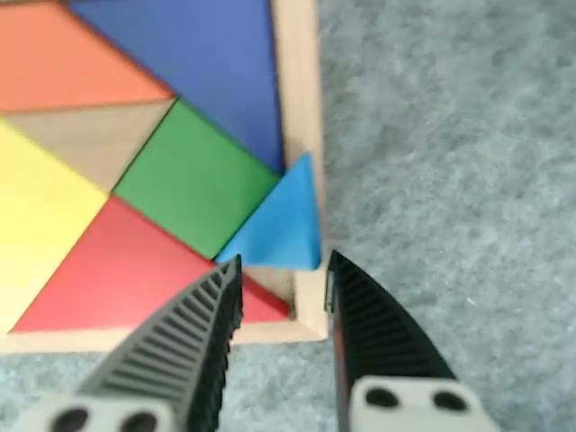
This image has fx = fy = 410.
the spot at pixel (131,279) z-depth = 14.0 cm
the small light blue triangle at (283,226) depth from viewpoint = 12.6 cm
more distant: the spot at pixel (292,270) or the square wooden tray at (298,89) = the spot at pixel (292,270)
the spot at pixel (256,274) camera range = 14.2 cm
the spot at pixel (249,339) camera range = 14.6 cm
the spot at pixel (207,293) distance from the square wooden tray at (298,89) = 6.2 cm
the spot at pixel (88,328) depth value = 14.9 cm
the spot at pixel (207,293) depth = 10.9 cm
